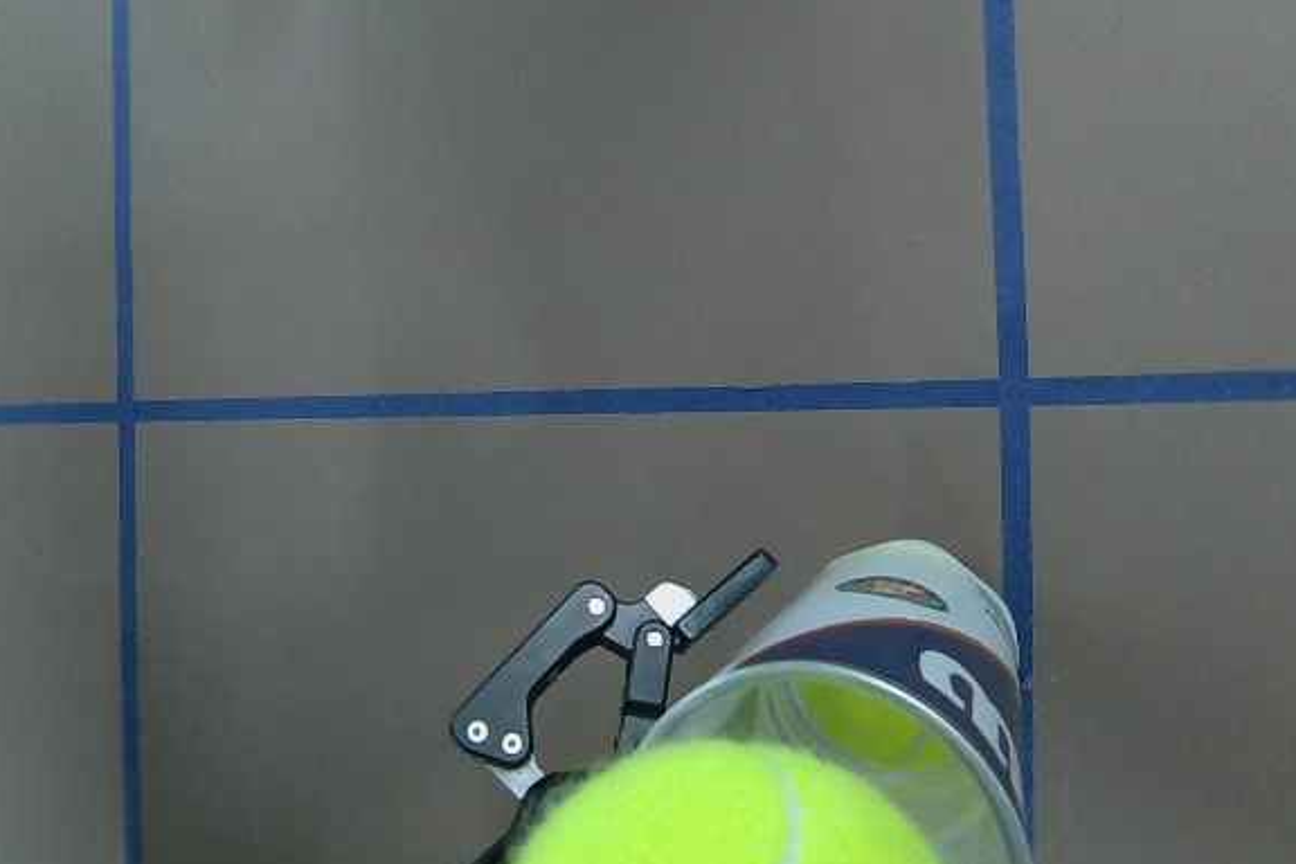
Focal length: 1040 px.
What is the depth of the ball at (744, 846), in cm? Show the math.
Actual size ≈ 5.2 cm
Edge pixels: (518, 846), (925, 846)
Apparent size = 925 − 518 = 407 px
Distance from the camera = focal length × actual size / apparent size = 1040 × 5.2 / 407 = 13.3 cm
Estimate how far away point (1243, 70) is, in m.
0.346
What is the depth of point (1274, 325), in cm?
34.3
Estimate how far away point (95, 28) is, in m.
0.506
